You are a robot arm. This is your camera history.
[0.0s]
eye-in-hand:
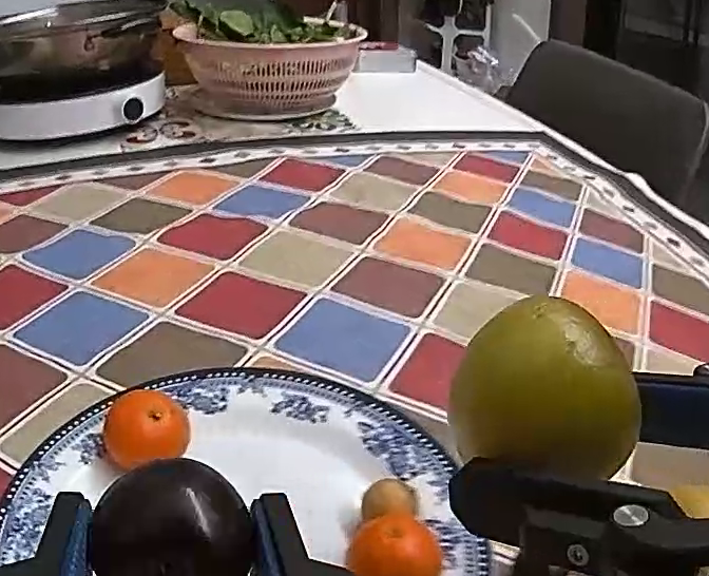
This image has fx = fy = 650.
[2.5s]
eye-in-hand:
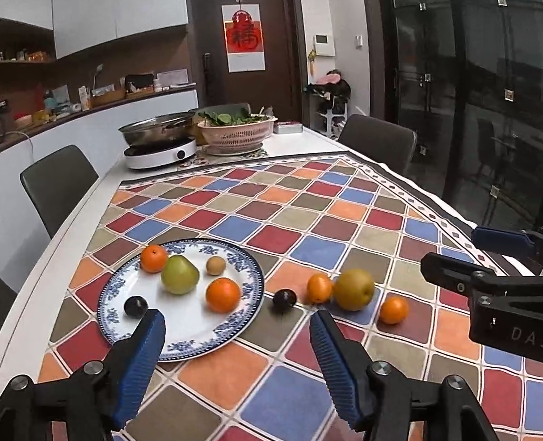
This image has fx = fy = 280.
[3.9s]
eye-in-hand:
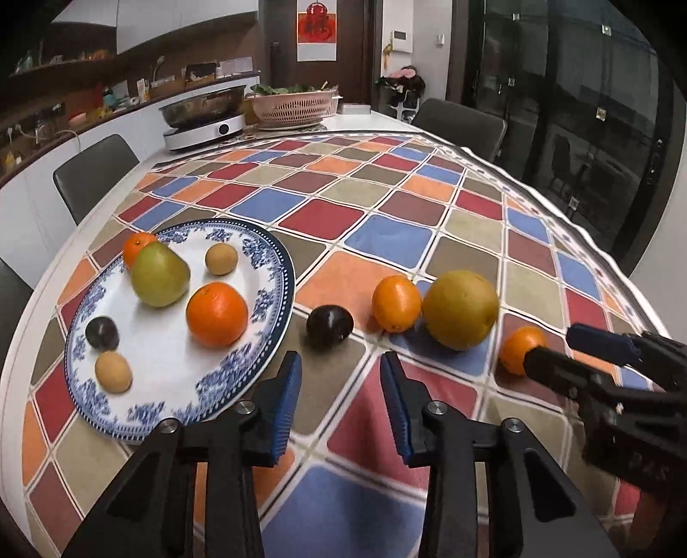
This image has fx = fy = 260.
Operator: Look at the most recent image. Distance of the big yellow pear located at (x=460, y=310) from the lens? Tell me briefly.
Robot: It's 133 millimeters away.
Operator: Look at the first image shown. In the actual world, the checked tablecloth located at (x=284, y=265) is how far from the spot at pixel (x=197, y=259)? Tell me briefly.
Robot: I'd say 65 millimeters.
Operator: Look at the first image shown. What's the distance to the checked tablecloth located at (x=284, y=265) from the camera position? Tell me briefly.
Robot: 480 millimeters from the camera.
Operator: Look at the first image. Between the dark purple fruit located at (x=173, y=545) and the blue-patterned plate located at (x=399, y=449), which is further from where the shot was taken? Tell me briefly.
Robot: I'd go with the blue-patterned plate.
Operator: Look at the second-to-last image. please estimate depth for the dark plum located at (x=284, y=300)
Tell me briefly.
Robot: The dark plum located at (x=284, y=300) sits about 295 millimeters away.
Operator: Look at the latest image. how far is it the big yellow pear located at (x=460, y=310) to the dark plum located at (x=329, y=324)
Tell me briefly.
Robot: Best guess: 73 millimeters.
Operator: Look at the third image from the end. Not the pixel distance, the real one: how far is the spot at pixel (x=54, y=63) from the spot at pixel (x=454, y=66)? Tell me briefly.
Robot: I get 1762 millimeters.
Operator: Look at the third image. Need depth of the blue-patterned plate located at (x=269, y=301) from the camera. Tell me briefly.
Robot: I'd say 170 millimeters.
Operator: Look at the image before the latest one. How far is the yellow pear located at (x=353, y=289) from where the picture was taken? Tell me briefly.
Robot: Its depth is about 282 millimeters.
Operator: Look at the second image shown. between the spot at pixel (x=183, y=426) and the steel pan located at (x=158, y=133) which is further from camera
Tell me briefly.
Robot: I think the steel pan located at (x=158, y=133).
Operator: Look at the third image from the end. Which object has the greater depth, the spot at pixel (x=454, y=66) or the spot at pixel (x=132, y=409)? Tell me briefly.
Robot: The spot at pixel (x=454, y=66) is more distant.
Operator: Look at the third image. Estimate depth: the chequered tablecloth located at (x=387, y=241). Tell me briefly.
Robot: The depth is 238 millimeters.
